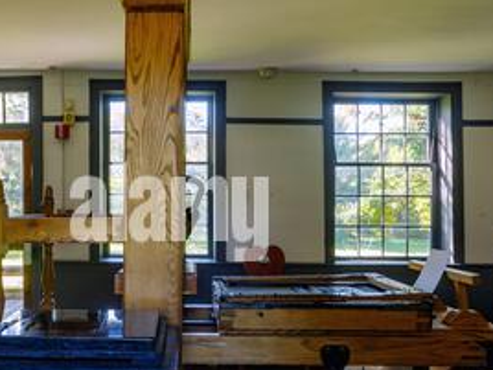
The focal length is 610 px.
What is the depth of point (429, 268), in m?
2.316
